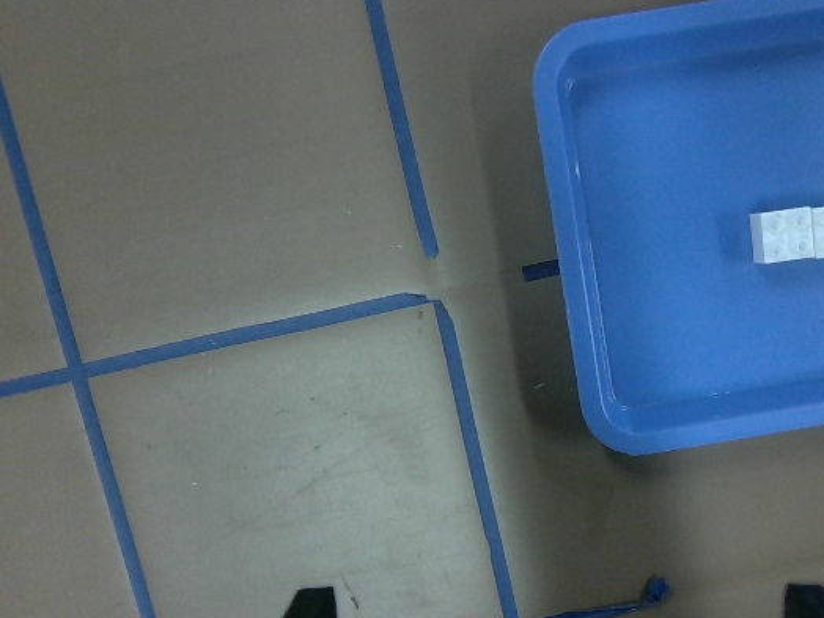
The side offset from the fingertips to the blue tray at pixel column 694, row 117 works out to 11 centimeters to the right.
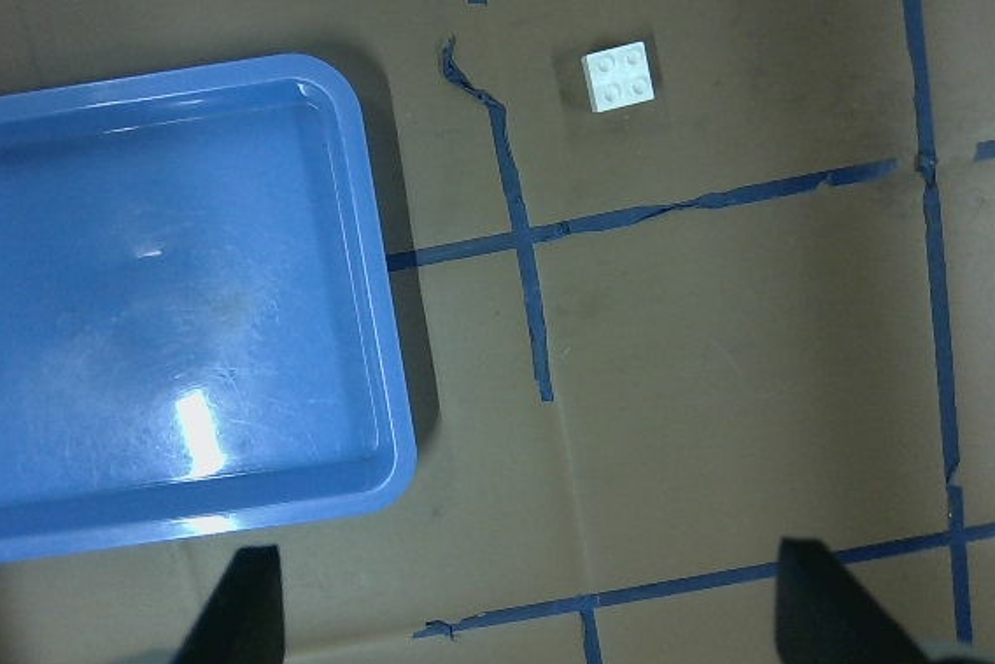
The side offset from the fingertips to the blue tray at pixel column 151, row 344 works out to 20 centimeters to the left.
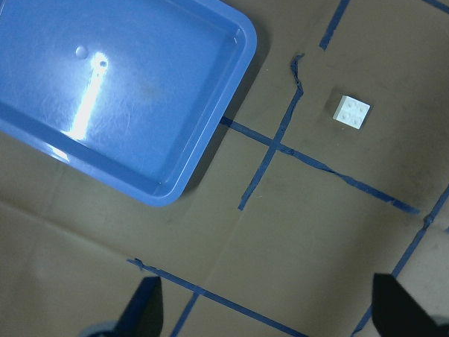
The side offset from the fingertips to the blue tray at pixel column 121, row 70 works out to 16 centimeters to the left.
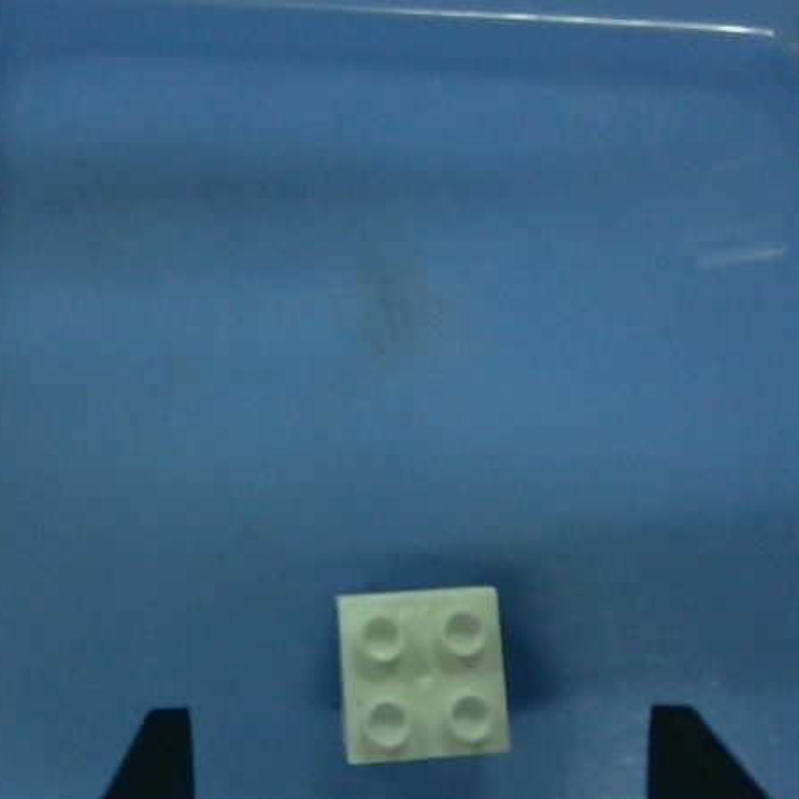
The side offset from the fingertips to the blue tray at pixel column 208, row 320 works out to 5 centimeters to the left.
